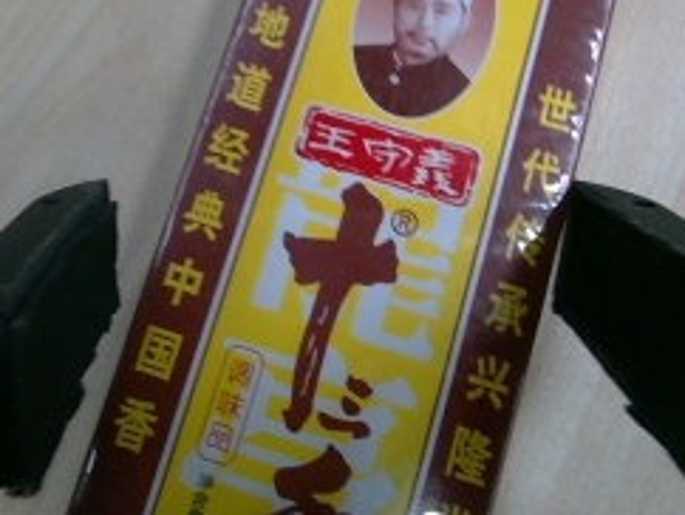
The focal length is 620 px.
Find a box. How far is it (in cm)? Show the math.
Pixel: (329, 340)
Endpoints: (183, 175), (547, 270)
Size in pixels = √((547 - 183)² + (270 - 175)²) = 376 px
Physical size ≈ 5.7 cm
Distance from the camera = focal length × physical size / size in pixels = 620 × 5.7 / 376 = 9.4 cm
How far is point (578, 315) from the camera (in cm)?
8.9
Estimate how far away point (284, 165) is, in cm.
10.0
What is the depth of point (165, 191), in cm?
12.3
